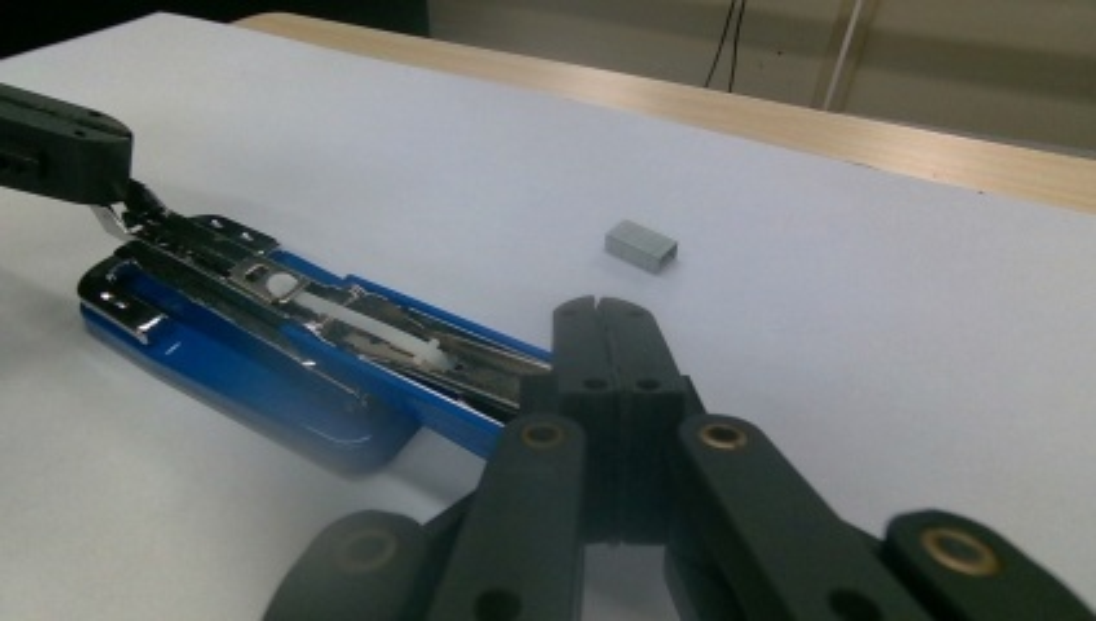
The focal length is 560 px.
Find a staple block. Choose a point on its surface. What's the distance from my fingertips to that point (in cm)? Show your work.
Where the fingertips would meet: at (591, 342), depth ≈ 11.2 cm
Staple block: at (637, 244), depth ≈ 20.4 cm
Forward = object depth - fingertip depth = 20.4 - 11.2 = 9.2 cm
Right of the fingertips ≈ 2.4 cm
Down from the fingertips ≈ -3.0 cm
Total distance = √(forward² + right² + down²) = √(9.2² + 2.4² + (-3.0)²) = 10.0 cm
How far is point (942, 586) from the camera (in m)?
0.047
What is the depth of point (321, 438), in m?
0.145
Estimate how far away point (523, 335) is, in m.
0.183
